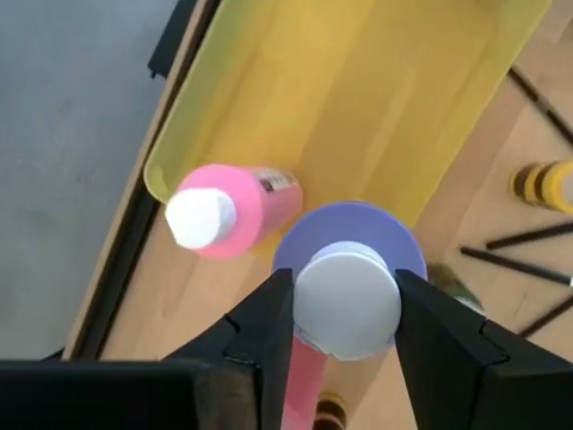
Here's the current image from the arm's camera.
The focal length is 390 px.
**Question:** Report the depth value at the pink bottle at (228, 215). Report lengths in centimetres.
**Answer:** around 18.5 centimeters

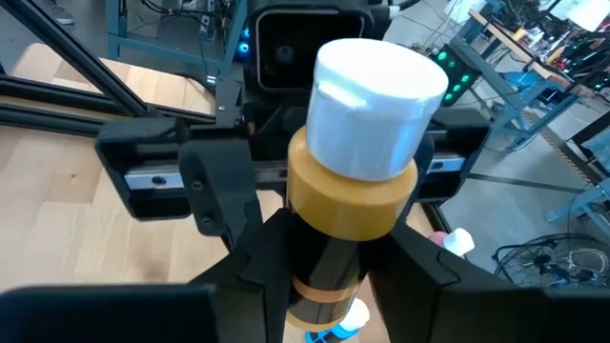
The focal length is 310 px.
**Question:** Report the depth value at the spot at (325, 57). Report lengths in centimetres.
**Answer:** around 6.6 centimeters

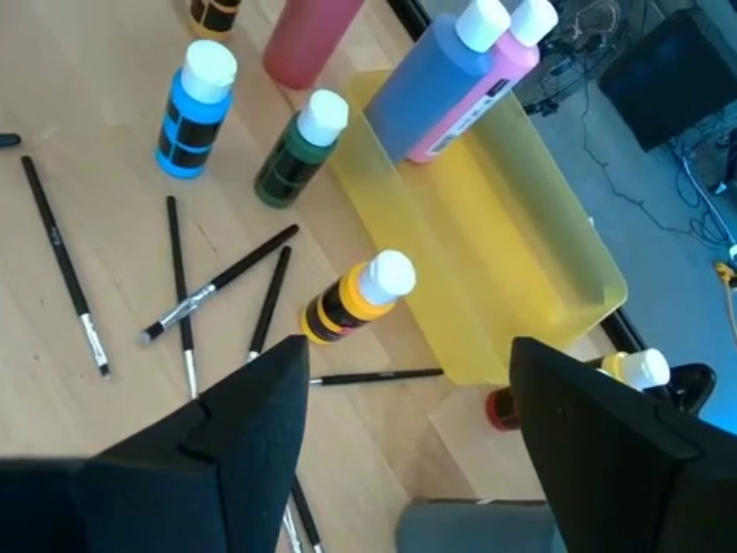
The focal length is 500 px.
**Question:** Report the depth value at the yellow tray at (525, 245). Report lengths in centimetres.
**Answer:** around 49.4 centimeters

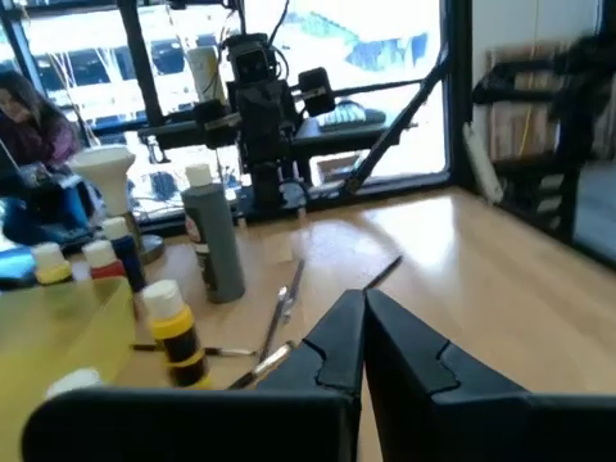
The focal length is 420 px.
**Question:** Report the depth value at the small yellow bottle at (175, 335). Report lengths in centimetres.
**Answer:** around 33.1 centimeters

